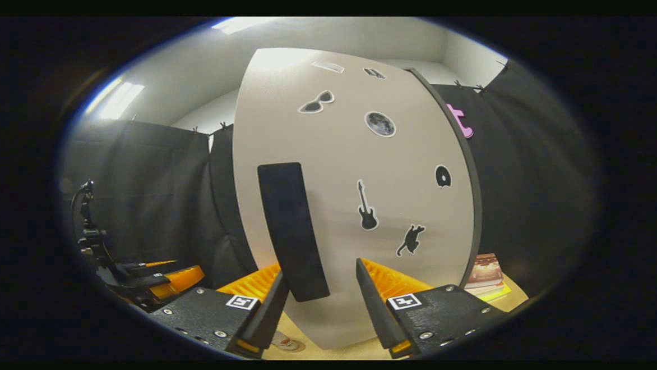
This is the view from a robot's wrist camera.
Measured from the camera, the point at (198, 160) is 100.3 centimetres away.
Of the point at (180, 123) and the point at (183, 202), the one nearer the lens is the point at (183, 202).
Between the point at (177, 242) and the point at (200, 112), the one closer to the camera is the point at (177, 242).
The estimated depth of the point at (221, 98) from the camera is 132.7 centimetres.
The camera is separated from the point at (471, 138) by 75.3 centimetres.
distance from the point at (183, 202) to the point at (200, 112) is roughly 103.5 centimetres
